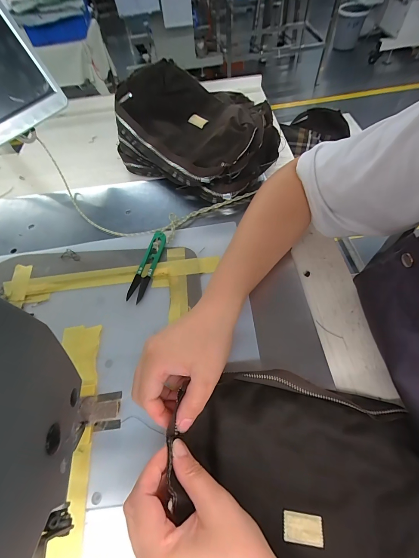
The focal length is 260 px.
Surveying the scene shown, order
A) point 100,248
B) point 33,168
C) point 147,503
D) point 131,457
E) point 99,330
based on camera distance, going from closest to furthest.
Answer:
point 147,503 < point 131,457 < point 99,330 < point 100,248 < point 33,168

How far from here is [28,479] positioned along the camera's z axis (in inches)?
4.85

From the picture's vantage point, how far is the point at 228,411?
234mm

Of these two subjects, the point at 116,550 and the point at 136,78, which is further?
the point at 136,78

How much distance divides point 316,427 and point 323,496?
1.98 inches

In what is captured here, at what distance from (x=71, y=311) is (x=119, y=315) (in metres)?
0.065

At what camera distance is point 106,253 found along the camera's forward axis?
1.218ft

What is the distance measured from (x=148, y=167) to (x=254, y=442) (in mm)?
428

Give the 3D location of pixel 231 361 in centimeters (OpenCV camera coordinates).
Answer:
(2.4, 8.9, 28.2)

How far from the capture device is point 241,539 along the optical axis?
0.167 m

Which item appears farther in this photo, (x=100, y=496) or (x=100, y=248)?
(x=100, y=248)

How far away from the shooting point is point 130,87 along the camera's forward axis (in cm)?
45.8

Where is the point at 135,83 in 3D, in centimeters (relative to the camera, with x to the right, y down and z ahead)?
(-12.8, -34.0, 45.5)

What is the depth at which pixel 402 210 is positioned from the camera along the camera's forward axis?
240mm

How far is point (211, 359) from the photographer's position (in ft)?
0.745

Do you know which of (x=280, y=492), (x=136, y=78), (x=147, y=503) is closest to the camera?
(x=147, y=503)

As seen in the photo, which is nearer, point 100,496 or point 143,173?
point 100,496

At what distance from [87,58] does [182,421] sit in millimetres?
2285

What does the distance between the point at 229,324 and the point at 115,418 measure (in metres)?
0.149

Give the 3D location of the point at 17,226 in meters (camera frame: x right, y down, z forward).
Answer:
(-0.301, -0.083, 0.412)

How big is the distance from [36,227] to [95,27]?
2.200 metres

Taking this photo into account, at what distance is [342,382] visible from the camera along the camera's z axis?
10.75 inches

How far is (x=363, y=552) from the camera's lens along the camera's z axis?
0.649 ft
